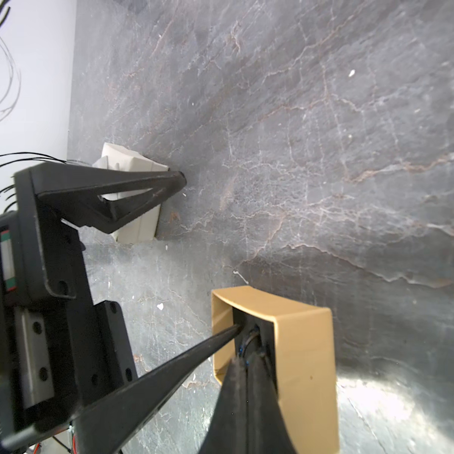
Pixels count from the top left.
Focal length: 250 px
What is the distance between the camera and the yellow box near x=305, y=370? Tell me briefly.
The estimated depth of the yellow box near x=305, y=370 from the camera is 8.8cm.
